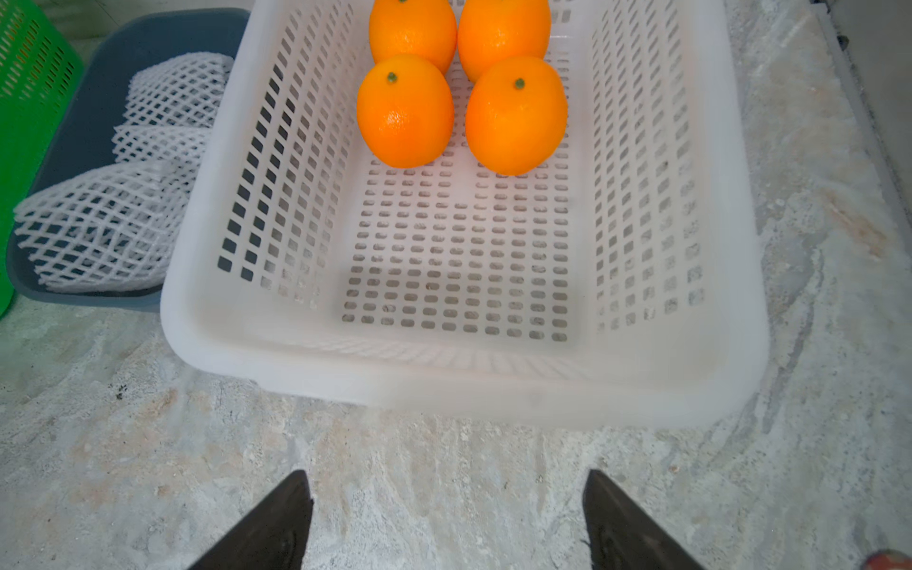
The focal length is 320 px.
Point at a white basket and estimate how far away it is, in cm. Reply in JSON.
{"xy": [558, 295], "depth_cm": 24.2}
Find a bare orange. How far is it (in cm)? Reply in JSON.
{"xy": [403, 93], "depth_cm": 22.9}
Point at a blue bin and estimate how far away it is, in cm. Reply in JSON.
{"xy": [159, 36], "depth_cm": 28.7}
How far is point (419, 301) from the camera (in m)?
0.249
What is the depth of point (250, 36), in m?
0.196
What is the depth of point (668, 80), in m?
0.180
